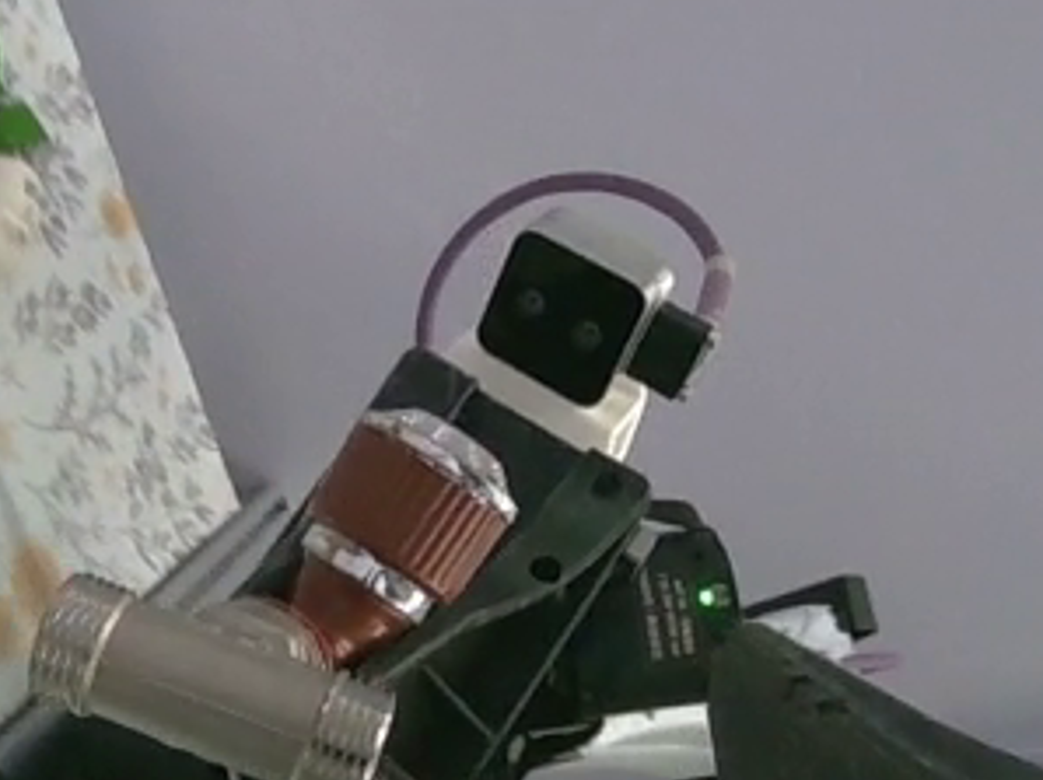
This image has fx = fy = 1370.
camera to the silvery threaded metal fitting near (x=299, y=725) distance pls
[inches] 7.5
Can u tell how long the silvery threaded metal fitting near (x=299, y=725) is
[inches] 2.0
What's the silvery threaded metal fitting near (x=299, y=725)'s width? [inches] 0.7
